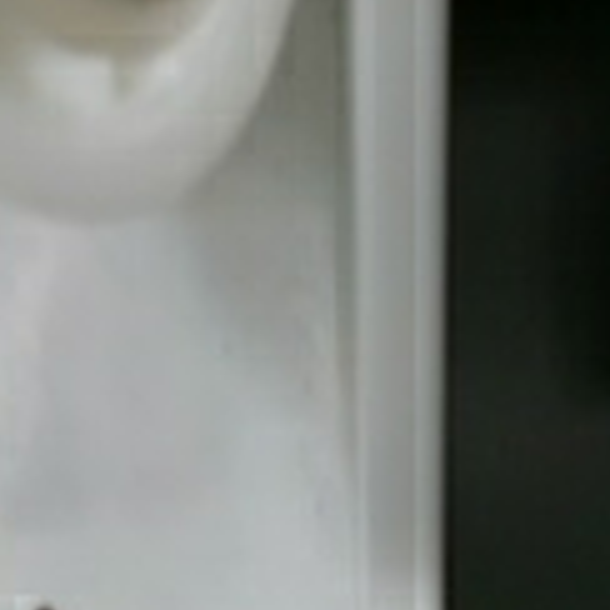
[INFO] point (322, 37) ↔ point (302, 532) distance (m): 0.037
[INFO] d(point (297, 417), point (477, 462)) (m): 0.023
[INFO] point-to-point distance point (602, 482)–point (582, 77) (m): 0.031
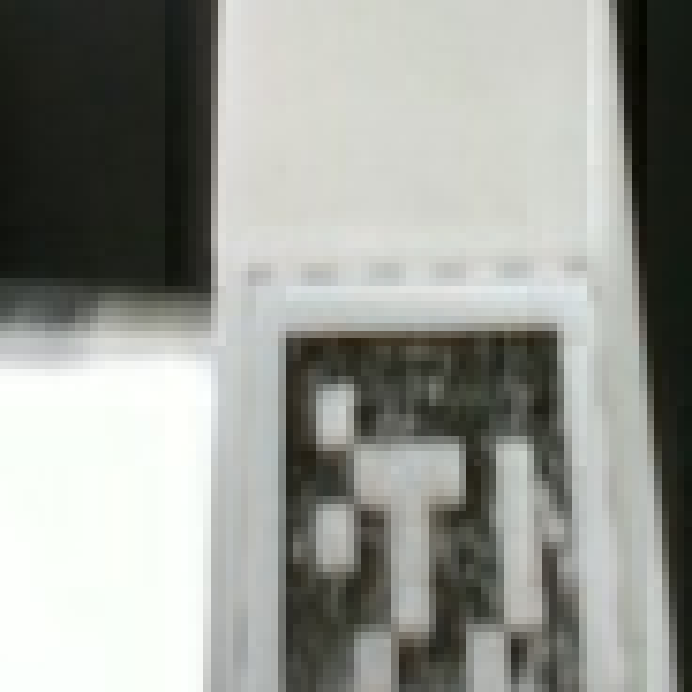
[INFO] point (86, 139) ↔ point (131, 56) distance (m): 0.011
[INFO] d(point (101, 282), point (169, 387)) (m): 0.016
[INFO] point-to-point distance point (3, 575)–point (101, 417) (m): 0.023
